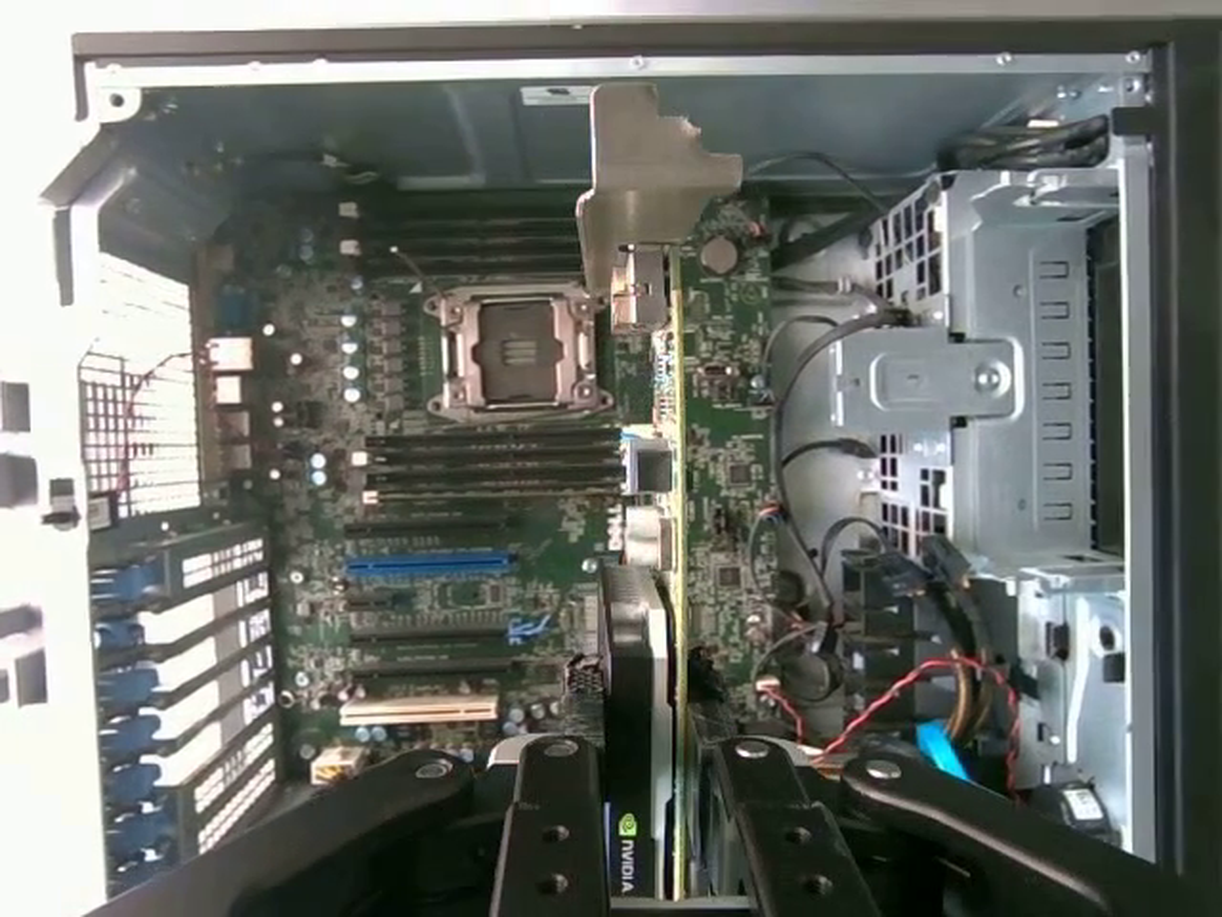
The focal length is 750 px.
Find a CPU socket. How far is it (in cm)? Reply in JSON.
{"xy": [520, 339], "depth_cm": 41.9}
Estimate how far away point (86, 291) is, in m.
0.282
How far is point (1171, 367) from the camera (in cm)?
28.4
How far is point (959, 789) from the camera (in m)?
0.094
